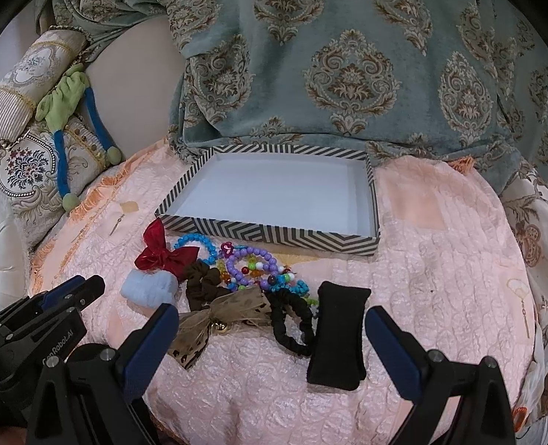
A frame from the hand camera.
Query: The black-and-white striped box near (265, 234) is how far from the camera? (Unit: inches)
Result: 11.3 in
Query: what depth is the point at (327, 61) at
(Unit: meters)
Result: 0.400 m
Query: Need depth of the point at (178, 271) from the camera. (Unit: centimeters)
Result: 26.9 cm
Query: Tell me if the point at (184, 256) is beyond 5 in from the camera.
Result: yes
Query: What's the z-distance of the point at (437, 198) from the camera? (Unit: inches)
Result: 13.4 in
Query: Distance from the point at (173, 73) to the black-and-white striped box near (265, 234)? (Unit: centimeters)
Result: 57.9 cm
